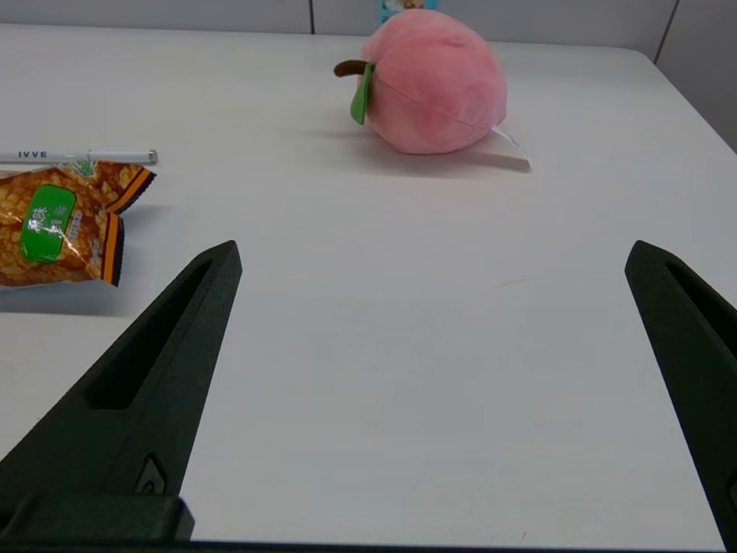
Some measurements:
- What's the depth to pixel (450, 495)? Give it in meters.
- roughly 0.229 m
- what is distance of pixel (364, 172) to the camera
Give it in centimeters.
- roughly 40.4 cm
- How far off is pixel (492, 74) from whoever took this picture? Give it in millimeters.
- roughly 359 mm
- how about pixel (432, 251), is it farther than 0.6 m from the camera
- no
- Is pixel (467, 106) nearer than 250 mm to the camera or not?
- no
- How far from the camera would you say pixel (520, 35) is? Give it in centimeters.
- roughly 59.7 cm
